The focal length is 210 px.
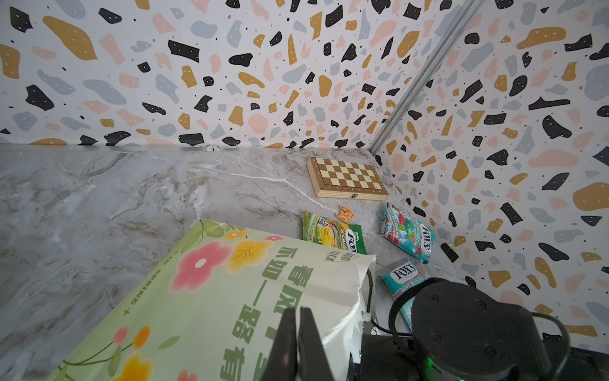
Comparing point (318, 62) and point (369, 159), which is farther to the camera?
point (369, 159)

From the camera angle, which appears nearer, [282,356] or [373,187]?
[282,356]

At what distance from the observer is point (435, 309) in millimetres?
155

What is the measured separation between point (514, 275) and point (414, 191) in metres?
0.334

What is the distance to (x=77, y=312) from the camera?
294 millimetres

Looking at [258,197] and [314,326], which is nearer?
[314,326]

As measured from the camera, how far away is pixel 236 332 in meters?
0.159

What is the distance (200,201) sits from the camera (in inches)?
18.00

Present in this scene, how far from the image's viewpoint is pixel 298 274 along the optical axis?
0.185 m

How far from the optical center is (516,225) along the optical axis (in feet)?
1.813

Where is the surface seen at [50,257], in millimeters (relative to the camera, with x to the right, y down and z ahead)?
(-372, 77, 318)

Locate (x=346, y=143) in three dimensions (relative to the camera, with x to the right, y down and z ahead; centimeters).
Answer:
(17.3, -20.4, 80.8)

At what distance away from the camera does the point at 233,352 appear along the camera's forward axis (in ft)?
0.495

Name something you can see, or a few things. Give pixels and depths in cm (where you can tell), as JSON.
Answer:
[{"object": "small orange trinket", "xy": [345, 214], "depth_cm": 57.5}, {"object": "paper bag", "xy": [213, 296]}]

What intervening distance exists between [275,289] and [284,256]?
0.037 meters

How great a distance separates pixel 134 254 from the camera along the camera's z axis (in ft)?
1.173

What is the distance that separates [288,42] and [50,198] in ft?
1.722

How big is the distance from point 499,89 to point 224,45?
679 millimetres
